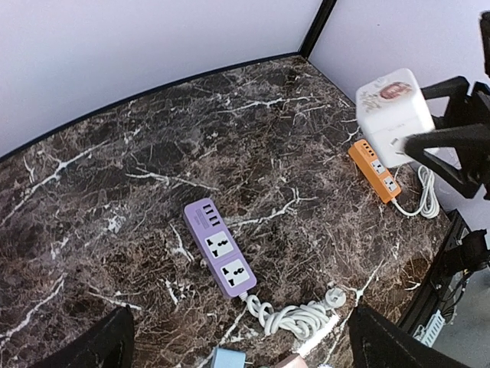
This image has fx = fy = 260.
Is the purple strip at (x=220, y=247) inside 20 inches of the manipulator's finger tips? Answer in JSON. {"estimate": true}
